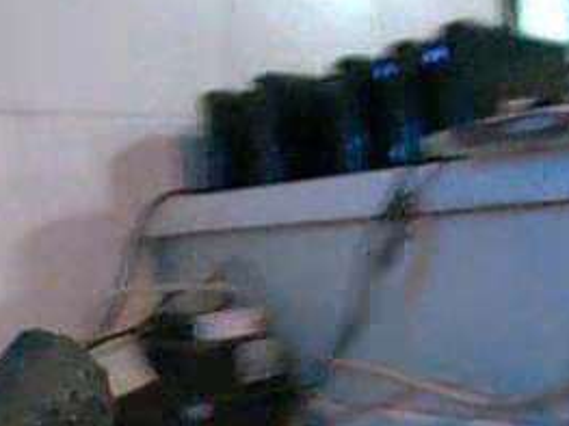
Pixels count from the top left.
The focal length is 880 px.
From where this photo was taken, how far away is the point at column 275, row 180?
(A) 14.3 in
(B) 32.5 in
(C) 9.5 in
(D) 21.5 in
B
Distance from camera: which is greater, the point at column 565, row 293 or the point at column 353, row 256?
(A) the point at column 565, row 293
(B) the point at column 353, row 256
B
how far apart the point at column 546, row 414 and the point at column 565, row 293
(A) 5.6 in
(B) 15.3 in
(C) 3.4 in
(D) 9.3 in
C
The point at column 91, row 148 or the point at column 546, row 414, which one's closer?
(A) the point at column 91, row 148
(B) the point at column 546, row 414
B
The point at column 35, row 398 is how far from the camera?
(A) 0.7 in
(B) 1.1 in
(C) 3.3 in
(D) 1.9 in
C
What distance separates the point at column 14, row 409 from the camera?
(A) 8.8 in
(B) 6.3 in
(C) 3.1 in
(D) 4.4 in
C
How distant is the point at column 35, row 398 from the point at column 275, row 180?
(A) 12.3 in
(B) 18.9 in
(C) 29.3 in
C
